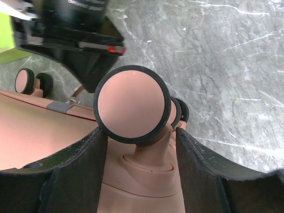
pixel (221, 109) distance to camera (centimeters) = 30.8
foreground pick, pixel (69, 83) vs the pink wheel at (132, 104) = pink wheel at (132, 104)
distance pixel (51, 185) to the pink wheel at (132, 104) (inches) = 3.0
